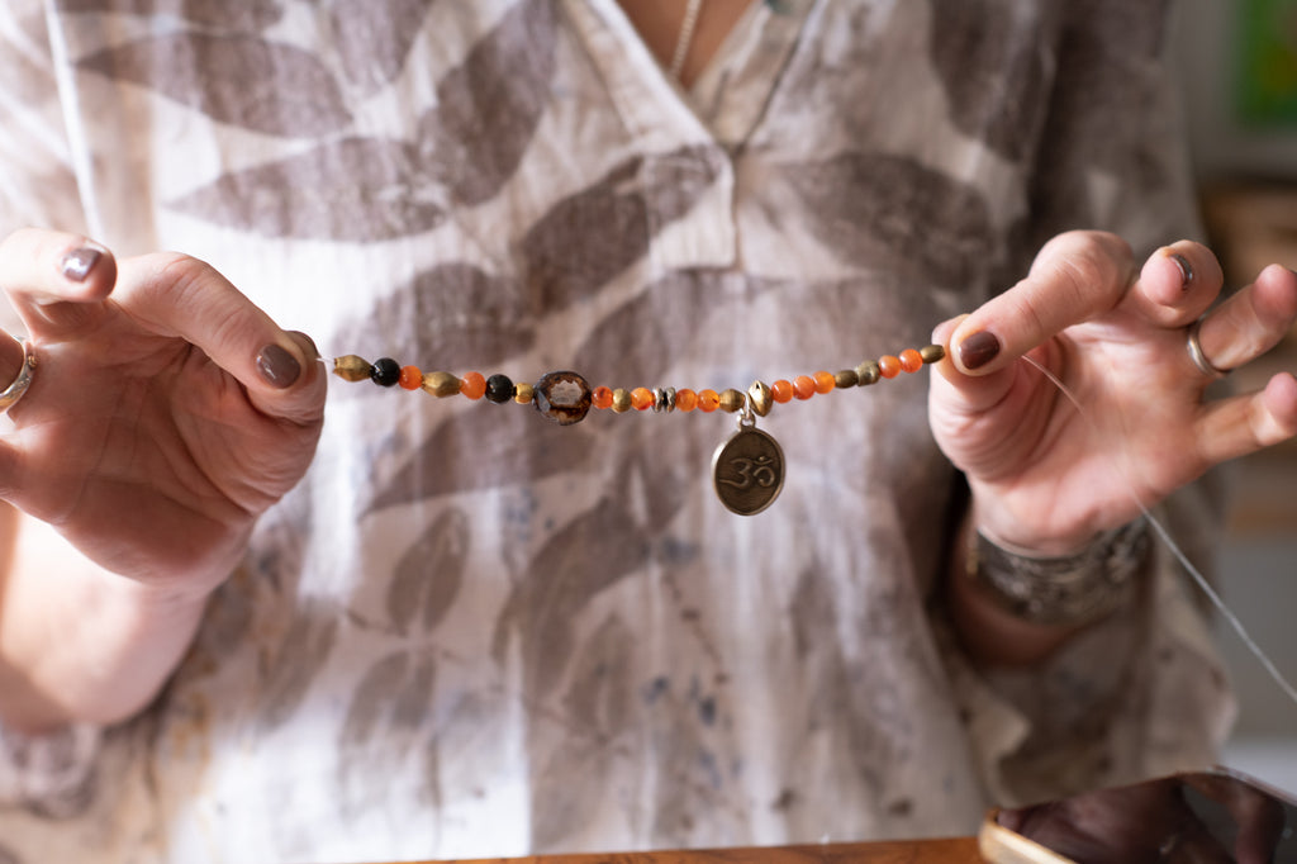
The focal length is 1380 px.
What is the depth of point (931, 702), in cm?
51.4
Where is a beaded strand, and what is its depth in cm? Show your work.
Position in the image: (583, 397)
Edge pixels: (338, 376), (940, 356)
Size in pixels = √((940 − 338)² + (376 − 356)²) = 602 px
Actual size ≈ 17.6 cm
Depth = focal length × actual size / size in pixels = 1380 × 17.6 / 602 = 40.3 cm
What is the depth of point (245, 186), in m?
0.468
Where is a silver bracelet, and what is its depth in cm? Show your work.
Position in the image: (1062, 577)
Edge pixels: (980, 585), (1143, 564)
Size in pixels = √((1143 − 980)² + (585 − 564)²) = 164 px
Actual size ≈ 6.1 cm
Depth = focal length × actual size / size in pixels = 1380 × 6.1 / 164 = 51.3 cm
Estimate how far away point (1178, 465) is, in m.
0.433
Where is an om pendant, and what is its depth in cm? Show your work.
Position in the image: (747, 470)
Edge pixels: (745, 516), (750, 414)
Size in pixels = √((750 − 745)² + (516 − 414)²) = 102 px
Actual size ≈ 3.1 cm
Depth = focal length × actual size / size in pixels = 1380 × 3.1 / 102 = 41.9 cm
